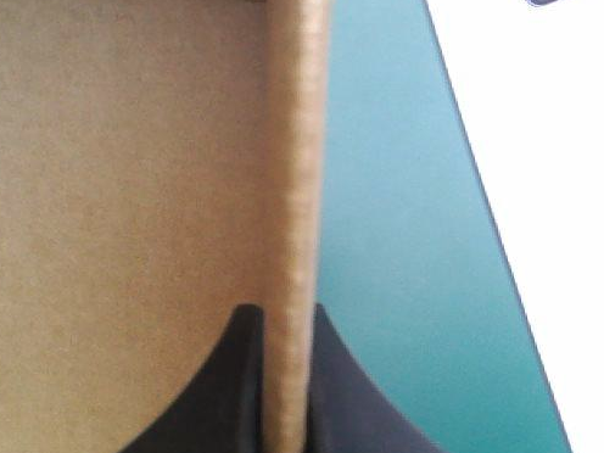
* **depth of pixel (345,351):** 0.102 m
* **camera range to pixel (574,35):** 0.380 m
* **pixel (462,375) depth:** 0.254 m
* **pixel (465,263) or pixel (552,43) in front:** pixel (465,263)
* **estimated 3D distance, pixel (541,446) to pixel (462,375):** 0.046 m
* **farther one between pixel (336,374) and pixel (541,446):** pixel (541,446)
